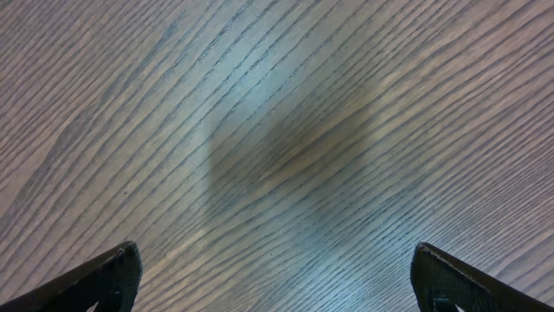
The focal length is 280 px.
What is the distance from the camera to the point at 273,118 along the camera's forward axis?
0.195 m

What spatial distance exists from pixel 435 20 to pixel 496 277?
0.637ft

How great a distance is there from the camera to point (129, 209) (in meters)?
0.210

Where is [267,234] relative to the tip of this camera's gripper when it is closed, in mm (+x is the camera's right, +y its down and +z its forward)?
(-5, 24, 115)

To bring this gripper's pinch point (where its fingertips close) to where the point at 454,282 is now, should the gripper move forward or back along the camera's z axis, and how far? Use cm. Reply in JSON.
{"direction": "back", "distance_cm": 2.2}

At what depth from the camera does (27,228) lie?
21.5 cm

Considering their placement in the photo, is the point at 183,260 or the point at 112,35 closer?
the point at 112,35

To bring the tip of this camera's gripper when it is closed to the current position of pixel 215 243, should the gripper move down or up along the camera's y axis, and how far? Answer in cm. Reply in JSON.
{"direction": "down", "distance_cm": 3.2}

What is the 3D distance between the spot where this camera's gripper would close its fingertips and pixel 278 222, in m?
0.114

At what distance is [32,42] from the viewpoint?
19.1 cm

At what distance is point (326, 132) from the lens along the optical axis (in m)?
0.196

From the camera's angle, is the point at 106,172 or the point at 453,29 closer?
the point at 453,29

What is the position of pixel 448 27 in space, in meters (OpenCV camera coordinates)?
(0.114, -0.083, 0.182)

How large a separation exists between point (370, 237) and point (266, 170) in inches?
3.66

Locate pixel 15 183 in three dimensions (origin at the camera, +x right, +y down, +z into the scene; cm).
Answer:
(-19.5, 2.1, 20.9)

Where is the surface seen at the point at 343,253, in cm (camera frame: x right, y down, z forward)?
(5.2, 7.4, 21.1)

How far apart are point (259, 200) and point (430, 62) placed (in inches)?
5.92

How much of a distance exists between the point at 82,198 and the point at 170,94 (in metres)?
0.104

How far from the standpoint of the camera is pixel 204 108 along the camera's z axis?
19.5cm

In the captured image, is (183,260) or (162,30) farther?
(183,260)

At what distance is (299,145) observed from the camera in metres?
0.198

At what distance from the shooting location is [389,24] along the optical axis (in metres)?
0.182

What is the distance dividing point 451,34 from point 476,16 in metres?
0.019

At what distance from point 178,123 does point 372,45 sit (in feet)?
0.466

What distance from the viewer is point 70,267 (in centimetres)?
22.0
